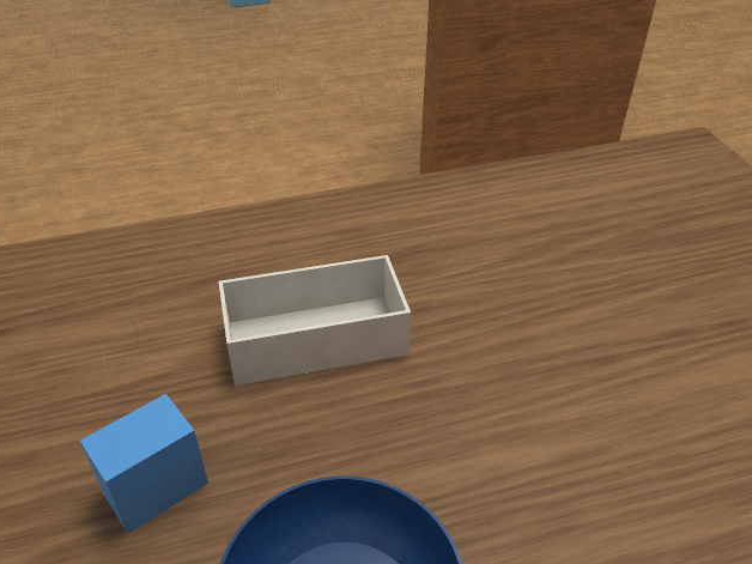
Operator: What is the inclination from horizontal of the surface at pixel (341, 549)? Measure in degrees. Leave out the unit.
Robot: 0
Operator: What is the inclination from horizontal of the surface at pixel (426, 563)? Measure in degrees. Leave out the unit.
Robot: 53
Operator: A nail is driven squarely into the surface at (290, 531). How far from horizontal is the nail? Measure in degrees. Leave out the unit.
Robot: 36
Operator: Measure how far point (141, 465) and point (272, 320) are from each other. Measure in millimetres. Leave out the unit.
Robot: 161
